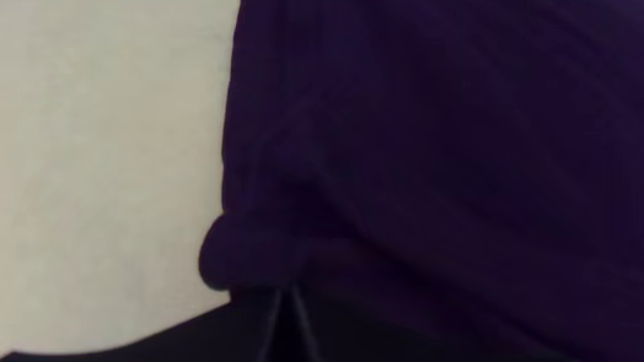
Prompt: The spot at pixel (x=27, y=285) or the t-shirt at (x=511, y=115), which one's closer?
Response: The spot at pixel (x=27, y=285).

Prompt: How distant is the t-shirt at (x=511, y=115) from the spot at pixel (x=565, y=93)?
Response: 2.1 inches.

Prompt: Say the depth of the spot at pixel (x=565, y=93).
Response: 9.3 inches.

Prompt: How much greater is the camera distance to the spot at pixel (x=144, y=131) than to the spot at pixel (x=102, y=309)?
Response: 1.1 inches.

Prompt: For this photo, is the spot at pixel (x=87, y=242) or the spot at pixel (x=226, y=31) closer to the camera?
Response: The spot at pixel (x=87, y=242).

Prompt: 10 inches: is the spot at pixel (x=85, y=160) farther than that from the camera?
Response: Nope.

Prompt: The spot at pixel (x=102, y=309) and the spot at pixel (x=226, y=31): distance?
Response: 6.4 inches.

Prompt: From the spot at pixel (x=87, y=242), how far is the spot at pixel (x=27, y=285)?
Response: 1.7 inches.

